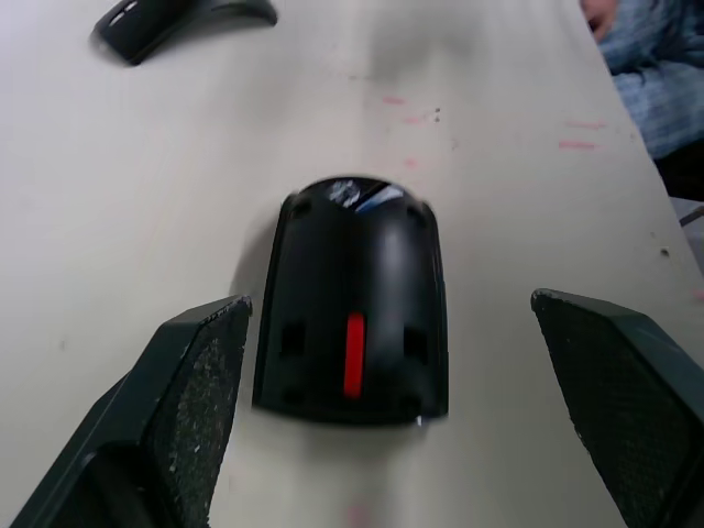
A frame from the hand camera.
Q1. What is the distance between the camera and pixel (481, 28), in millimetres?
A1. 305 millimetres

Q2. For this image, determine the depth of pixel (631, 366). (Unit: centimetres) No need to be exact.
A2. 7 centimetres

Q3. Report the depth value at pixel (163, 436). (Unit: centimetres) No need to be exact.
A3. 6 centimetres

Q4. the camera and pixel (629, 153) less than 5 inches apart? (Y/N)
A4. N

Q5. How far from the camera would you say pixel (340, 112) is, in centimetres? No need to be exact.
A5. 24 centimetres

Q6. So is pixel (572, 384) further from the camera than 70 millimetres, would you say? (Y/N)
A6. Y

